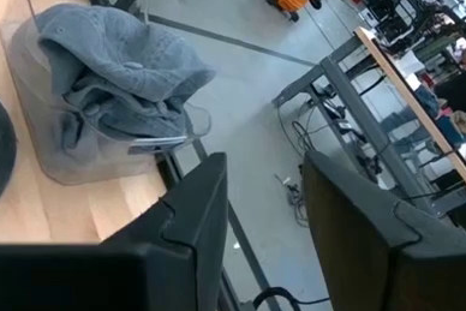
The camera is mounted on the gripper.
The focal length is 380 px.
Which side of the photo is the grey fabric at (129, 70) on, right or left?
left
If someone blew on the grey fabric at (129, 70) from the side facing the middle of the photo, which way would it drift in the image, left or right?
left
